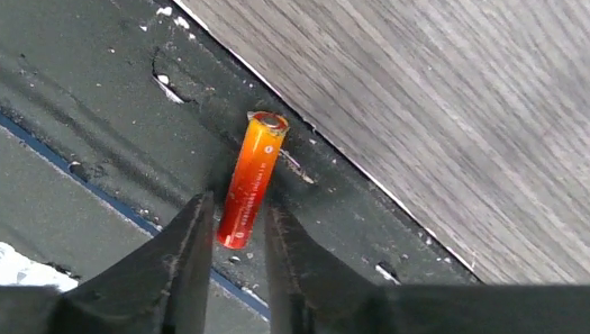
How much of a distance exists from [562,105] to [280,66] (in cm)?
7.6

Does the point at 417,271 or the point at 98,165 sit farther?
the point at 417,271

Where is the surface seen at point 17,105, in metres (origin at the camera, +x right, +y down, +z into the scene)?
(-0.081, -0.018, 0.134)

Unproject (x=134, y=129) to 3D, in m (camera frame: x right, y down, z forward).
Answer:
(-0.048, -0.011, 0.139)

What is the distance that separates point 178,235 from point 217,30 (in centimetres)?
5.4

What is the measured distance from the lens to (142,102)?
0.442 feet

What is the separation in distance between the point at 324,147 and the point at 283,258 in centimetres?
5.2

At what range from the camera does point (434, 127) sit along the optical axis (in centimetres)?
14.0

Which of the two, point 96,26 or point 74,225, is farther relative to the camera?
point 74,225

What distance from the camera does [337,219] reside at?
156 mm

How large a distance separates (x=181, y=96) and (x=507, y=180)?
98 mm

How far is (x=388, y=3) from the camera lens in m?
0.122

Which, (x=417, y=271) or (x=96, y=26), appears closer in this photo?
(x=96, y=26)

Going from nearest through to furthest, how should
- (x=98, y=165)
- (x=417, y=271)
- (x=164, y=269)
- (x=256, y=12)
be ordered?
(x=164, y=269), (x=256, y=12), (x=98, y=165), (x=417, y=271)

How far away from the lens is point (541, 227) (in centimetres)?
15.7

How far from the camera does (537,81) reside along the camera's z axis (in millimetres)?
133

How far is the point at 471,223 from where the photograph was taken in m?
0.157

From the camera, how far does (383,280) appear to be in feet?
0.555

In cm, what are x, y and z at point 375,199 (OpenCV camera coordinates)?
(2.4, 1.0, 15.2)

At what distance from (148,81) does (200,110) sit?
0.054 feet

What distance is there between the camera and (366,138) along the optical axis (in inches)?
5.58

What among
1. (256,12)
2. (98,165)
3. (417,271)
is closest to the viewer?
(256,12)

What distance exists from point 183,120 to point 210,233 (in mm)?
33
